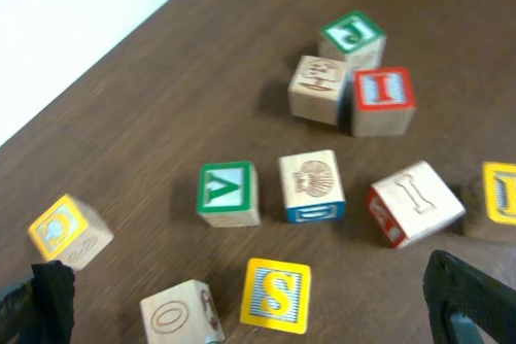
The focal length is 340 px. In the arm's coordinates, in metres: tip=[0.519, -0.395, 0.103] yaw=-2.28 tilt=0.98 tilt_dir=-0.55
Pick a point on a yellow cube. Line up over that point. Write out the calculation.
Yellow cube: pixel (277, 281)
Spot straight below the gripper: (271, 303)
Gap right in the image ≈ 0.004 m
Gap up in the image ≈ 0.010 m
Image right, in the arm's axes = (cos(yaw), sin(yaw)) = (cos(-2.28), sin(-2.28)) = (-0.651, -0.759)
Image up, in the arm's axes = (-sin(yaw), cos(yaw)) = (0.759, -0.651)
Move = gap right × image right + gap up × image up = 0.004 × (-0.651, -0.759) + 0.010 × (0.759, -0.651) = (0.005, -0.010) m
Goal = tip + move = (0.519, -0.395) + (0.005, -0.010) = (0.524, -0.405) m
Length of the move = √(0.005² + (-0.010)²) = 0.011 m
Lined up before moving (within 0.02 m)? 0.011 < 0.02, so yes
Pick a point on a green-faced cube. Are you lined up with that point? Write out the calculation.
Green-faced cube: pixel (228, 203)
Spot straight below the gripper: (271, 303)
Gap right in the image ≈ -0.021 m
Gap up in the image ≈ 0.052 m
Image right, in the arm's axes = (cos(yaw), sin(yaw)) = (cos(-2.28), sin(-2.28)) = (-0.651, -0.759)
Image up, in the arm's axes = (-sin(yaw), cos(yaw)) = (0.759, -0.651)
Move = gap right × image right + gap up × image up = -0.021 × (-0.651, -0.759) + 0.052 × (0.759, -0.651) = (0.053, -0.018) m
Goal = tip + move = (0.519, -0.395) + (0.053, -0.018) = (0.572, -0.413) m
Length of the move = √(0.053² + (-0.018)²) = 0.056 m
Lined up (within 0.02 m)? 0.056 ≥ 0.02, so no
